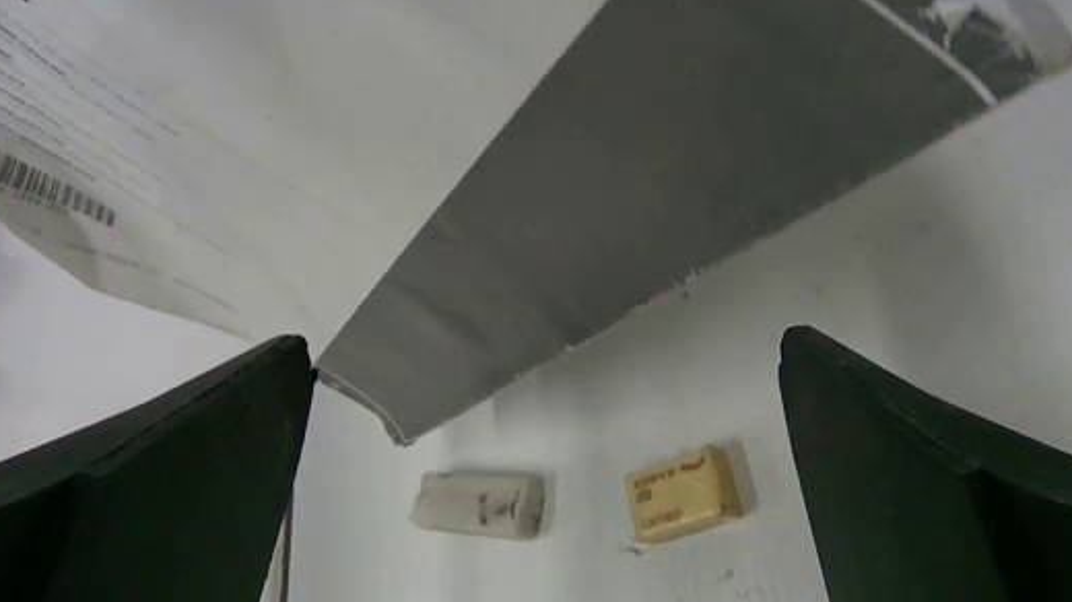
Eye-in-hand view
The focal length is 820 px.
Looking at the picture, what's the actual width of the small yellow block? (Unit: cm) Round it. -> 2 cm
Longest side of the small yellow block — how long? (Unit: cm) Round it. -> 3 cm
